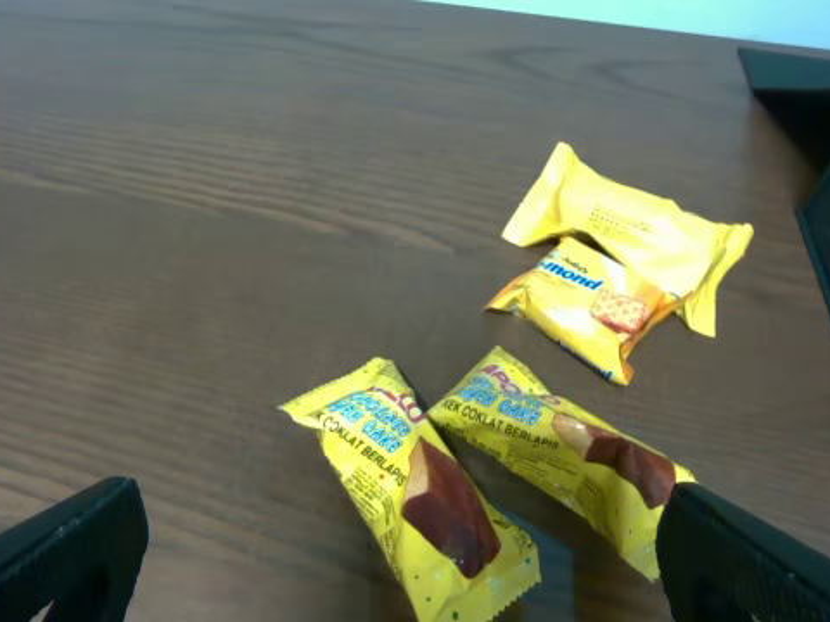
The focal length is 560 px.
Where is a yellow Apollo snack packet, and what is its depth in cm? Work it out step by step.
Position in the image: (676, 247)
Edge pixels: (528, 192), (721, 277)
Span in the image = √((721 - 528)² + (277 - 192)²) = 211 px
Real span ≈ 10.9 cm
Distance = focal length · real span / span in the image = 560 · 10.9 / 211 = 28.9 cm
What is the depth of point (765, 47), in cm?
51.0
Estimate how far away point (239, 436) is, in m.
0.24
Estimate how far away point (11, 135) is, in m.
0.38
